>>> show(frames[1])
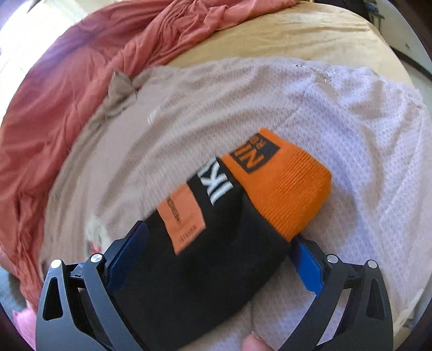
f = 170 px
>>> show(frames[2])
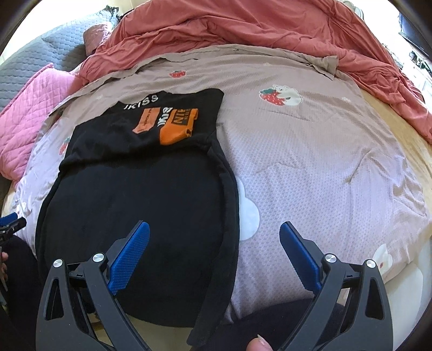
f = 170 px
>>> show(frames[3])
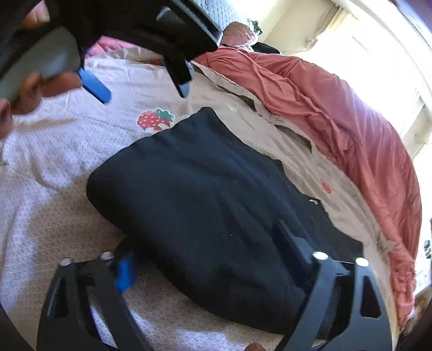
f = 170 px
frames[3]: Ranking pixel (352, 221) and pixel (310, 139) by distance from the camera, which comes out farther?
pixel (310, 139)
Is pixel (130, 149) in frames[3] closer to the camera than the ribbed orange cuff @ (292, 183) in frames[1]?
no
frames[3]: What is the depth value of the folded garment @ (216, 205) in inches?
5 in
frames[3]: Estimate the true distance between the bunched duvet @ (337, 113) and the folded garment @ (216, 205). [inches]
24 in
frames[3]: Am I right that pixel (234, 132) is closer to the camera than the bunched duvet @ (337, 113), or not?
yes
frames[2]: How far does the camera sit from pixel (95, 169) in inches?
10 in
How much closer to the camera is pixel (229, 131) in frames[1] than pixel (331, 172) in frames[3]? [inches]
12 in
